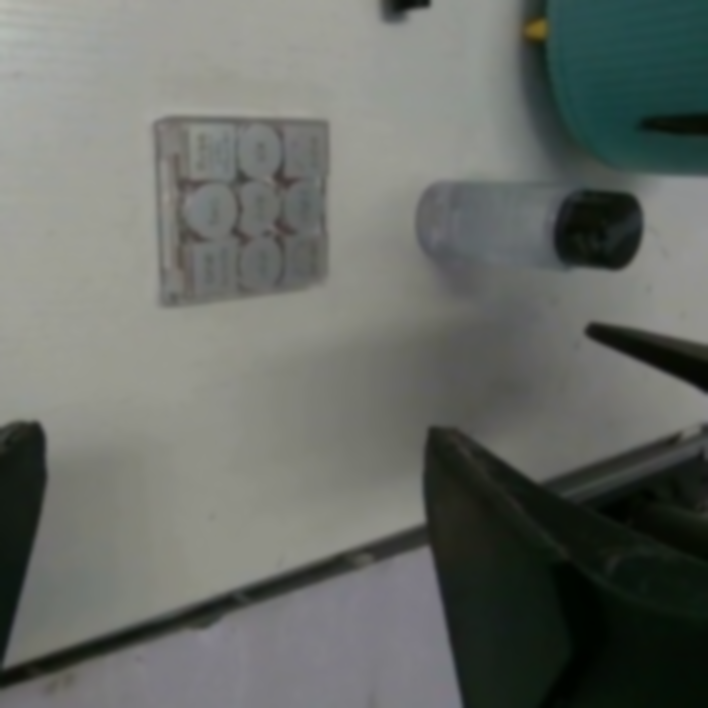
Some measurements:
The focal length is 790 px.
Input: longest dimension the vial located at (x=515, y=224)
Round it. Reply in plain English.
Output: In the real world, the longest dimension of the vial located at (x=515, y=224) is about 10 cm.
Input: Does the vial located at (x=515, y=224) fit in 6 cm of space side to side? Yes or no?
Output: Yes
